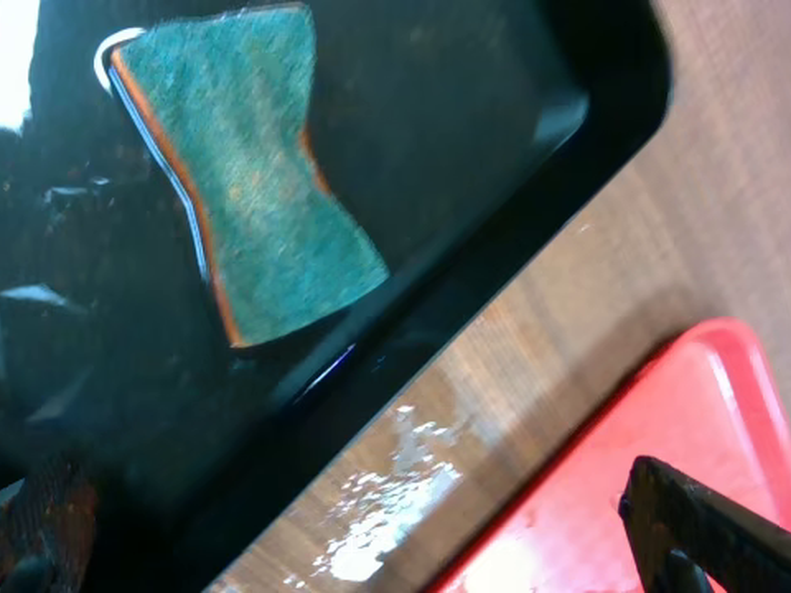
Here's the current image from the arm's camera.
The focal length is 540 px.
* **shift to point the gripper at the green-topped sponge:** 3.8 cm to the left, 6.4 cm up
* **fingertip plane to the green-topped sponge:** 8.1 cm
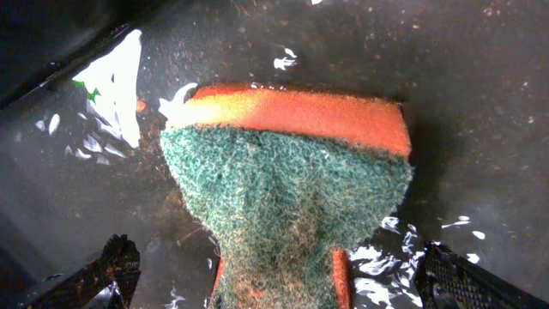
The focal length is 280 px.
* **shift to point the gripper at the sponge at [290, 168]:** 0.5 cm to the right, 4.0 cm up
